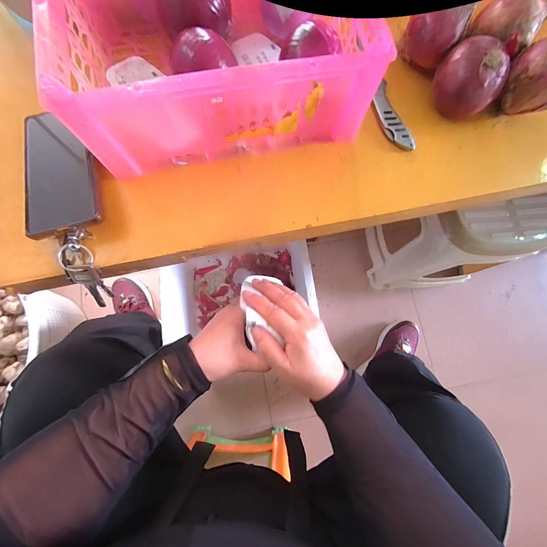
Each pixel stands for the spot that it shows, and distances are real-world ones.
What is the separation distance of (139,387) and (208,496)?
168mm

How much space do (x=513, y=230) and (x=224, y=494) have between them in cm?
64.9

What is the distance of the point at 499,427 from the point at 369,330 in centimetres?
63.1

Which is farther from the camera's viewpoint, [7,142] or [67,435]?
[7,142]

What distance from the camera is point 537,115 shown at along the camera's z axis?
1.044 ft

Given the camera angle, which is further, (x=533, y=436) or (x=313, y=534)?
(x=533, y=436)

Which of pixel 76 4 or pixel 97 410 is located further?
pixel 76 4

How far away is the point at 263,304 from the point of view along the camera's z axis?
0.28m

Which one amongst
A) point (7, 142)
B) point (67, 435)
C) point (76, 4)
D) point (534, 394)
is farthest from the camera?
point (534, 394)

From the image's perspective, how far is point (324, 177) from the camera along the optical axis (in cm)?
29.8

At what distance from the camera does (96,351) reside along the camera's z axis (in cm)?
33.2

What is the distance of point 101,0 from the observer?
28.2cm

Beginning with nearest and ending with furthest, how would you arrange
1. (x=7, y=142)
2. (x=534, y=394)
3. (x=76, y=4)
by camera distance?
(x=76, y=4)
(x=7, y=142)
(x=534, y=394)

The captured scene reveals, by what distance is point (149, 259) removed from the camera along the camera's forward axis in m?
0.28

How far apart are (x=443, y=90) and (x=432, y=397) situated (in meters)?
0.40

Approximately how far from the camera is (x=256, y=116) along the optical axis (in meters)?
0.25

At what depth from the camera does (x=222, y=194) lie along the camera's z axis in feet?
0.95

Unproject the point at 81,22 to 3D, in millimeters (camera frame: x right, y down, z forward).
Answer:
(-204, -267, 260)

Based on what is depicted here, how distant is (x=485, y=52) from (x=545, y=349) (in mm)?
956

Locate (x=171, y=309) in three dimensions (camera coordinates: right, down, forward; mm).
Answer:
(-232, 81, 558)

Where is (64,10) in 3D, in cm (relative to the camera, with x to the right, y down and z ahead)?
(-19.9, -25.0, 23.2)

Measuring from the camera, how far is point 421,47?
0.30m

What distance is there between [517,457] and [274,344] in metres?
1.19
